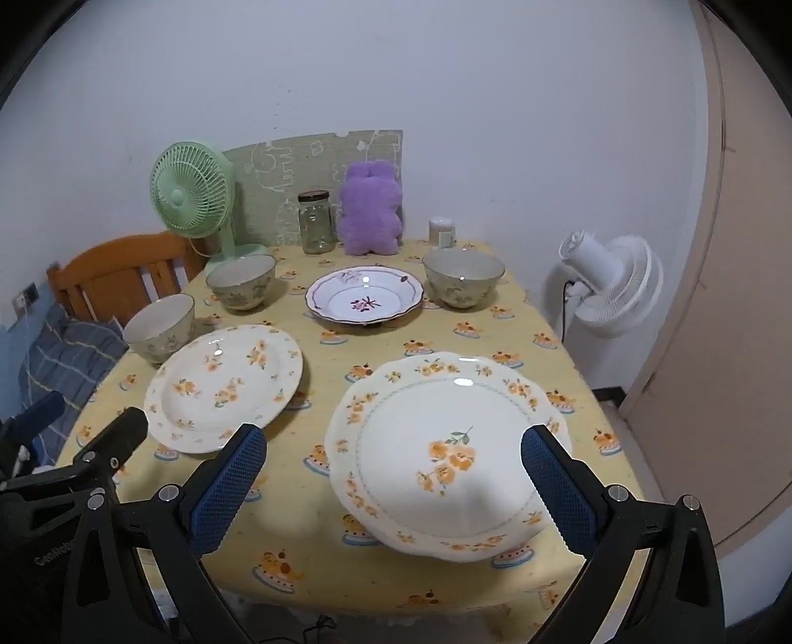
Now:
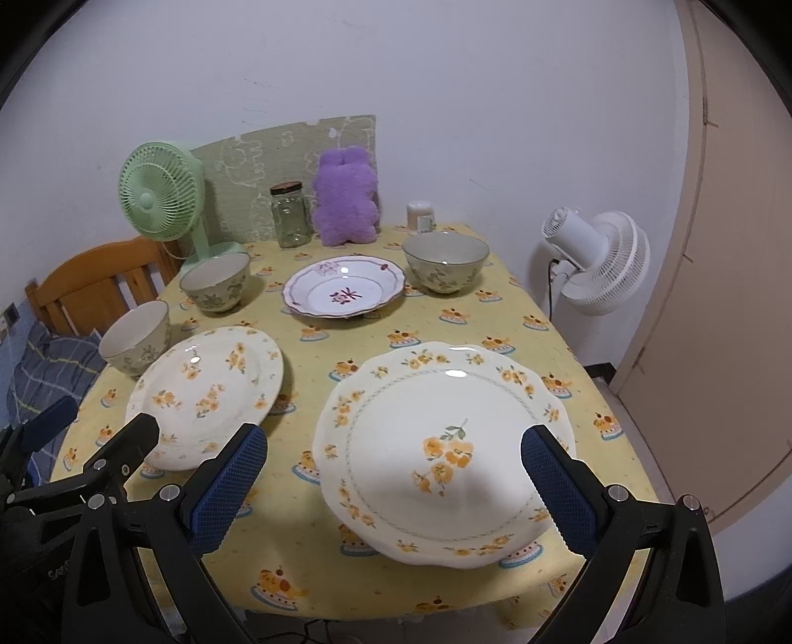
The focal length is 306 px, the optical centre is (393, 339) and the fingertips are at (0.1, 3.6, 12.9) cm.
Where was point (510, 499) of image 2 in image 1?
[507, 502]
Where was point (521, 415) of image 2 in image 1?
[523, 425]
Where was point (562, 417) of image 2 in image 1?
[562, 430]
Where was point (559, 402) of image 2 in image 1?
[560, 416]
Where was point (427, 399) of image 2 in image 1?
[436, 404]
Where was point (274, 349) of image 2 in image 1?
[295, 349]
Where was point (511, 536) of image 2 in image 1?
[504, 536]
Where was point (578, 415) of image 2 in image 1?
[579, 431]
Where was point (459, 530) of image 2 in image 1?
[456, 528]
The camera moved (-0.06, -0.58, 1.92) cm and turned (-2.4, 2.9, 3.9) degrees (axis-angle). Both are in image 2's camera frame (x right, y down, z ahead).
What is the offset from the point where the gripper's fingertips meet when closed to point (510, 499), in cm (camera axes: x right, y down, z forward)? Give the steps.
Same point in image 1: (507, 502)
Lens distortion: large, but it mostly cancels out here
Corrected for the turn = (507, 502) rotated by (2.4, -2.9, -3.9) degrees = (497, 476)
Parallax in y = 476 − 499 = -23 px
Pixels from centre = 476 − 339 = 137 px
Depth = (focal length × move down − pixels from centre × move ahead) ÷ parallax = (306 × (-0.58) − 137 × 1.92) ÷ (-23) = (-177.48 − 263.04) ÷ (-23) = -440.52 ÷ (-23) = 19.2 cm
Right of the camera ≈ 8.6 cm
Down from the camera ≈ 11.9 cm
Offset = (right, down, depth) − fingertips = (8.6, 11.9, 19.2) − (0.1, 3.6, 12.9) = (8.5, 8.3, 6.3) cm
Between the fingers? no
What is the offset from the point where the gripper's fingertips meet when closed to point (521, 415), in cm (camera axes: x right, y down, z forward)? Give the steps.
Same point in image 1: (523, 425)
Lens distortion: too large to triangulate
Depth by eye ≈ 25.8 cm
Right of the camera ≈ 11.8 cm
Down from the camera ≈ 7.0 cm
Offset = (right, down, depth) − fingertips = (11.8, 7.0, 25.8) − (0.1, 3.6, 12.9) = (11.7, 3.4, 12.9) cm
Between the fingers? no
